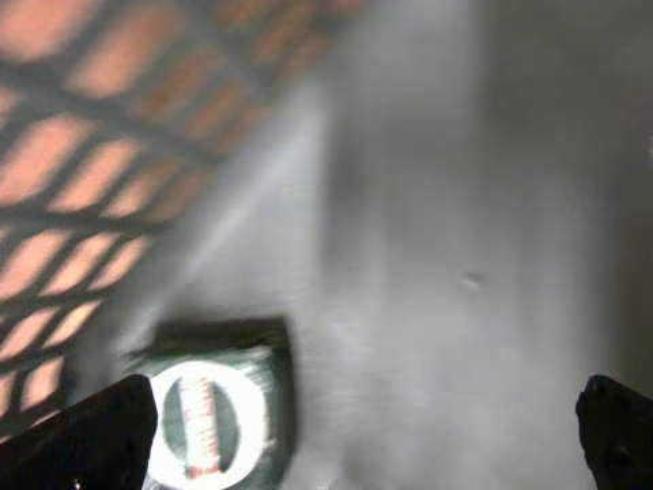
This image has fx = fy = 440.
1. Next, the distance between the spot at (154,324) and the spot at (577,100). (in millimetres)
229 mm
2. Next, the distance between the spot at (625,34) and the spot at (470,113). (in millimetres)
80 mm
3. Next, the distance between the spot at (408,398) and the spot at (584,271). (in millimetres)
103 mm
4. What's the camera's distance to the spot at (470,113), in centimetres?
20.5 cm
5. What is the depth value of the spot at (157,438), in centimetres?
19.7 cm
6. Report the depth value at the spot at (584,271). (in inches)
7.8 in
